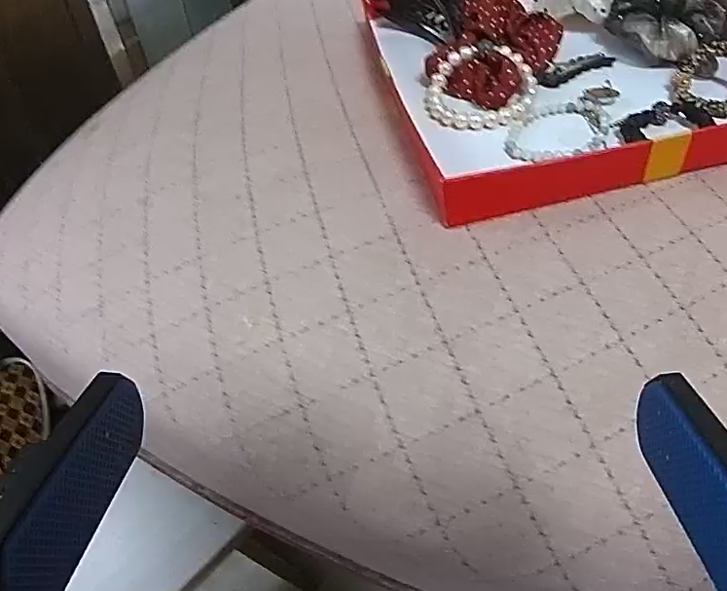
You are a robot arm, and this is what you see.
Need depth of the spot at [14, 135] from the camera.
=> Around 708 mm
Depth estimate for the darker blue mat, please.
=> Not in this picture
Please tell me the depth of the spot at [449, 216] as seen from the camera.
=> Around 288 mm
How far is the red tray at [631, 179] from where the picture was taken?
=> Around 287 mm
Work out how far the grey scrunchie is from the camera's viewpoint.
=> Around 348 mm
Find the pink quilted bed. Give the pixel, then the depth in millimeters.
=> [397, 335], 262 mm
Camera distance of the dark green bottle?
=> Not in this picture
